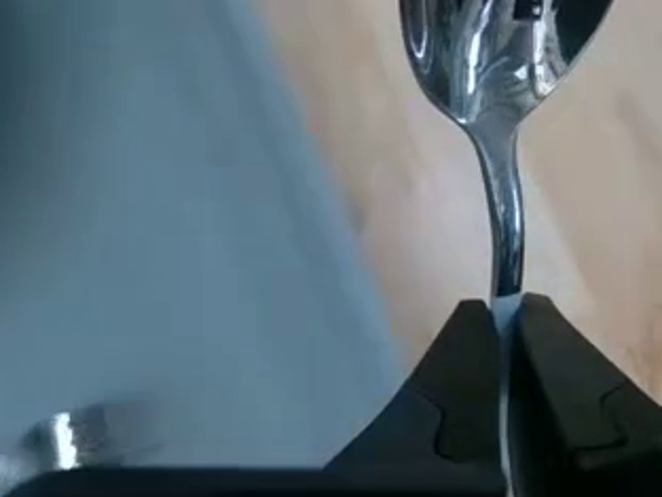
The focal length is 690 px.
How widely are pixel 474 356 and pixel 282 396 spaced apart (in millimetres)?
214

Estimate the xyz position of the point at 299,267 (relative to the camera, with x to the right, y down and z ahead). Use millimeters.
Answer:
(-12, 8, 296)

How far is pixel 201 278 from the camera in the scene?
29.8cm

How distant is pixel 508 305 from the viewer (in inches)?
3.88

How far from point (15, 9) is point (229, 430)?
20.9cm

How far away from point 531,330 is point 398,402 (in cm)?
2.6

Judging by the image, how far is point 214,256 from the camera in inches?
11.77

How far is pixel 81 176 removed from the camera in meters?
0.307

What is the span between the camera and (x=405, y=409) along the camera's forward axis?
7.0cm

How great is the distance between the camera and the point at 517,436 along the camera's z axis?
0.082m

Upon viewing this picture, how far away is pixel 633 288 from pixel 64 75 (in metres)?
0.268

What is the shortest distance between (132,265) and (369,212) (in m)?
0.102

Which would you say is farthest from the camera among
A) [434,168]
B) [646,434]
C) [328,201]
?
[434,168]

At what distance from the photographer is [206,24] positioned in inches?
12.30

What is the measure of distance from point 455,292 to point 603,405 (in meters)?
0.227

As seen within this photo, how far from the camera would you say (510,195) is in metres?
0.097

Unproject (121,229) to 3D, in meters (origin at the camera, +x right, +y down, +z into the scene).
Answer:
(-0.087, -0.008, 0.303)

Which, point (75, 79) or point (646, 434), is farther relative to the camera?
point (75, 79)

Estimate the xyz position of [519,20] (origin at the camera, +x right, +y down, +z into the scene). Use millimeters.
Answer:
(25, -31, 89)

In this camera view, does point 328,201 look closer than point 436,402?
No

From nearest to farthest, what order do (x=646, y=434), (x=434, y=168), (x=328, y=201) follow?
(x=646, y=434), (x=328, y=201), (x=434, y=168)

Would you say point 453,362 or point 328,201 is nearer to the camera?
point 453,362

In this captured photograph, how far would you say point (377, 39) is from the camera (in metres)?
0.312
